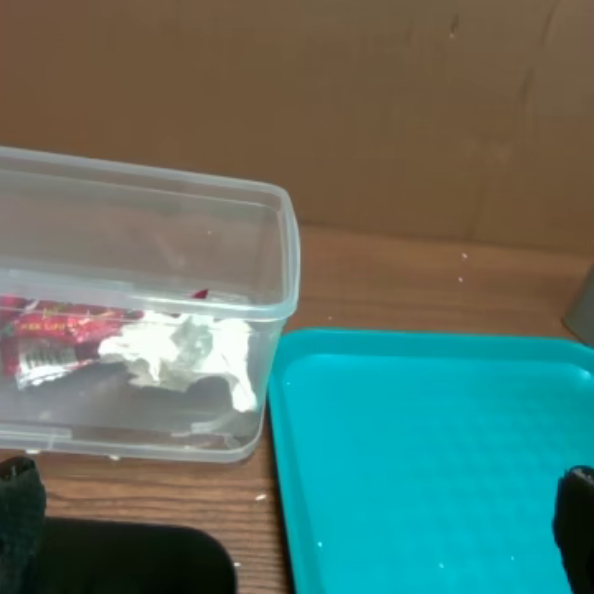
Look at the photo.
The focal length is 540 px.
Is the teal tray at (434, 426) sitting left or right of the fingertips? right
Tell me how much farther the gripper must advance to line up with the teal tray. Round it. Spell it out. twenty-two centimetres
